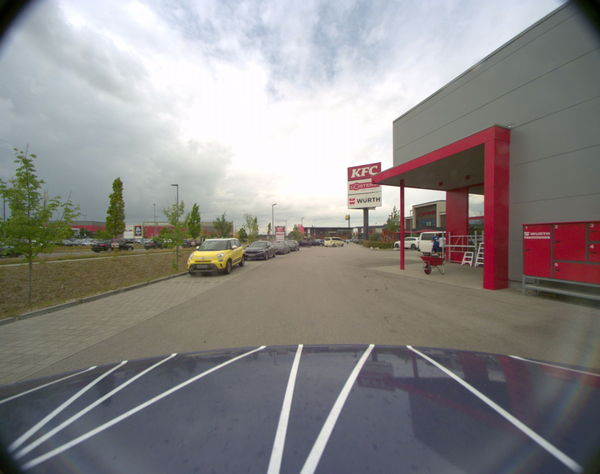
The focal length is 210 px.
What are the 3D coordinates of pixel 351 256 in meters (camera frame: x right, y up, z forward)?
(4.57, -1.55, 19.11)

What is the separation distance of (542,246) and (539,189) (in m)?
1.54

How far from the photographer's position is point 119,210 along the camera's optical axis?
64.6ft

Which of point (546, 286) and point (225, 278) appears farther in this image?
point (225, 278)

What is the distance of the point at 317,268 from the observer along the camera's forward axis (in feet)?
37.7

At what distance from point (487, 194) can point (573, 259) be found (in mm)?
2129

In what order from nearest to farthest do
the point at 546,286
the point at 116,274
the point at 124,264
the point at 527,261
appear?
the point at 546,286 → the point at 527,261 → the point at 116,274 → the point at 124,264

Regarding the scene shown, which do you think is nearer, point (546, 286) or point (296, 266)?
point (546, 286)

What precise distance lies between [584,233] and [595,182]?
123cm

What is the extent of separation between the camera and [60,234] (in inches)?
323

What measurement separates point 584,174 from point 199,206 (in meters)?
33.9

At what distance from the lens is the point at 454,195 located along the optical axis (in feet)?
37.1

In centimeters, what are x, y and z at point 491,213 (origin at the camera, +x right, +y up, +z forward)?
(496, 68, 548)

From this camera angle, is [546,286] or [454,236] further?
[454,236]

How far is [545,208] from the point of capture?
5.00 metres

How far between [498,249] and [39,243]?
606 inches

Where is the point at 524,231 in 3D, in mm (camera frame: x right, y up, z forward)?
(5146, 172, 4845)

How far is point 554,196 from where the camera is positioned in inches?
192

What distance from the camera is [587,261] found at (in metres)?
4.06

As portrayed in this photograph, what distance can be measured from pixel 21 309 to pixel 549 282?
670 inches

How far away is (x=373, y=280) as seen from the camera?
785cm

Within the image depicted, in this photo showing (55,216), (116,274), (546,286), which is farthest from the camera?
(116,274)

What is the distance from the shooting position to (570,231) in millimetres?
4209
